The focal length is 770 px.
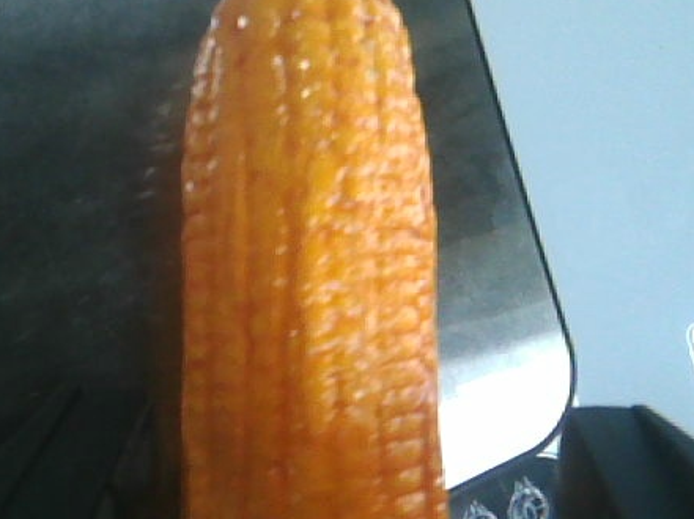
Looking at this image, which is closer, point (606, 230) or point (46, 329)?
point (46, 329)

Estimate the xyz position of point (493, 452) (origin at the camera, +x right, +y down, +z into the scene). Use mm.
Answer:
(34, 45, 178)

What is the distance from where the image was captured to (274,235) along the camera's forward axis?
0.12 m

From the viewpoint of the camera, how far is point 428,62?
7.16 inches

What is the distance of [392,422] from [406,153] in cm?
4.4

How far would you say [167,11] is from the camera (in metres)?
0.16

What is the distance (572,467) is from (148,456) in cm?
5.7

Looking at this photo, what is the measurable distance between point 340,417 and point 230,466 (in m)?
0.02

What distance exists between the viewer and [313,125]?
12.1 cm

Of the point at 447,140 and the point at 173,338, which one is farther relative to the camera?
the point at 447,140

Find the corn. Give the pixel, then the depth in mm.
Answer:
(309, 323), 116 mm

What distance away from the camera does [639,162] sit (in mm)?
252

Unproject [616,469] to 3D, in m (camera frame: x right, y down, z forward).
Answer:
(0.032, 0.025, 0.092)

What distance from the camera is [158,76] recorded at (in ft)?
0.52

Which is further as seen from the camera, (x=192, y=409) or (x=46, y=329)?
(x=46, y=329)

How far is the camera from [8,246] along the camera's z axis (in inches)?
5.69

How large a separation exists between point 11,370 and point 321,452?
0.06 metres

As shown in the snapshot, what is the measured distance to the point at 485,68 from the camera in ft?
0.62
